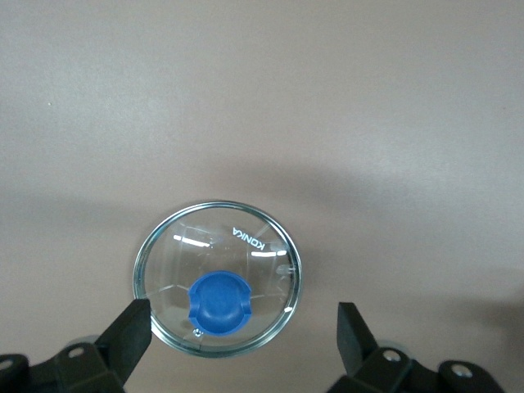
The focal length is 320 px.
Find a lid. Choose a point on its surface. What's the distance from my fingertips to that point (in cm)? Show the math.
Where the fingertips would meet: at (244, 320), depth: about 16.4 cm
Lid: at (215, 253), depth: about 33.0 cm
Ahead = object depth - fingertip depth = 33.0 - 16.4 = 16.6 cm
Right of the fingertips: about -4.0 cm
Down from the fingertips: about -0.7 cm
Distance = sqrt(ahead^2 + right^2 + down^2) = sqrt(16.6^2 + (-4.0)^2 + (-0.7)^2) = 17.1 cm
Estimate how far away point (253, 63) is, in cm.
30.4
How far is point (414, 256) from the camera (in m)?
0.363
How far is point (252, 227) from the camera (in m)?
0.330
